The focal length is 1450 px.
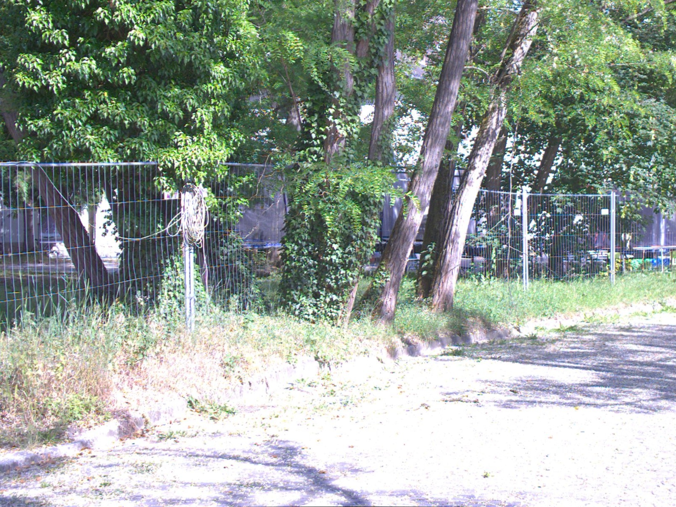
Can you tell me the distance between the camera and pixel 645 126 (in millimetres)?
27571

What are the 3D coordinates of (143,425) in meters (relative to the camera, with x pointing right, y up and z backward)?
(-1.47, -1.29, -10.93)

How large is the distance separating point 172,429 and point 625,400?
13.0 feet

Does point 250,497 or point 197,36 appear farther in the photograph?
point 197,36

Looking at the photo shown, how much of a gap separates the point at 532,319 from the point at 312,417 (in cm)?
964

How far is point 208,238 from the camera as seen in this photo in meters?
14.0

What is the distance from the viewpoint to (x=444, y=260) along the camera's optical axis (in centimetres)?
1938

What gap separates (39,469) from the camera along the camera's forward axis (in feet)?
31.3

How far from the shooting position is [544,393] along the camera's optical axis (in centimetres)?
1290

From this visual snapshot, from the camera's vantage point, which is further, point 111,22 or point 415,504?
point 111,22

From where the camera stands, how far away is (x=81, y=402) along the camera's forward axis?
10692 mm

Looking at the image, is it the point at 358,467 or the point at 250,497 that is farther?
the point at 358,467

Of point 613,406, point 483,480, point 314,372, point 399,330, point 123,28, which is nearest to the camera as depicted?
point 483,480

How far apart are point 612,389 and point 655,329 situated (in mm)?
7426

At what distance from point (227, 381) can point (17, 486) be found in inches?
154

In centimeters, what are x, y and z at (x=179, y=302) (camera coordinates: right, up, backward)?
(-166, -51, -1518)

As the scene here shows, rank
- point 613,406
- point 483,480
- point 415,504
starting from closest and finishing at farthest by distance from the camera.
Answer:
point 415,504, point 483,480, point 613,406

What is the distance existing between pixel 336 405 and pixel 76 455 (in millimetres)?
3159

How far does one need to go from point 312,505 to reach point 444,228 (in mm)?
11913

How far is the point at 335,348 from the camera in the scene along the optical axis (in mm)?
14927

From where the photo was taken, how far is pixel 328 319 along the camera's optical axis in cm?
1591

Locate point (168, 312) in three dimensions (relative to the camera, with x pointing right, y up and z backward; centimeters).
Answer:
(-177, -62, -1514)

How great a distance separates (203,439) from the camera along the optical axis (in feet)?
34.4
